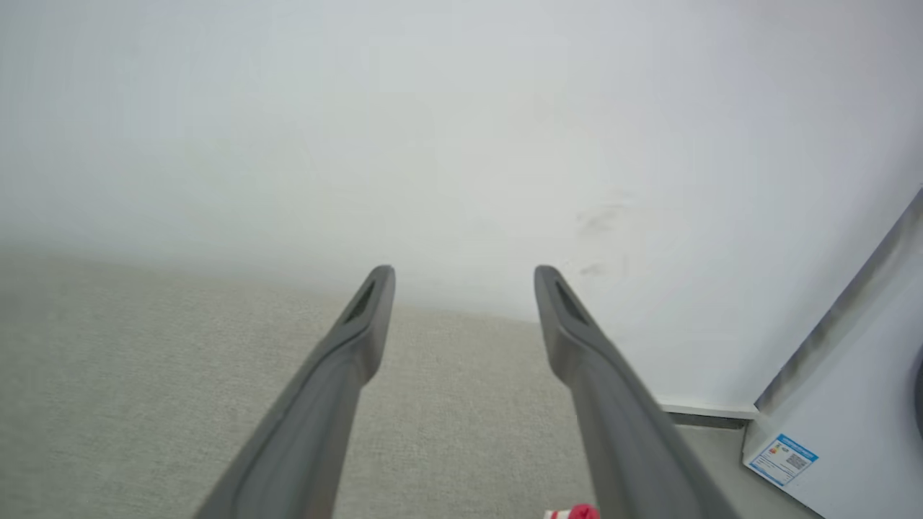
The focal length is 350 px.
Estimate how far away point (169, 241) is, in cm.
59.3
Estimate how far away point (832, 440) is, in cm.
66.1
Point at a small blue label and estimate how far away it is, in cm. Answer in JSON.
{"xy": [783, 458], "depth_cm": 73.4}
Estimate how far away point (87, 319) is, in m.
0.337
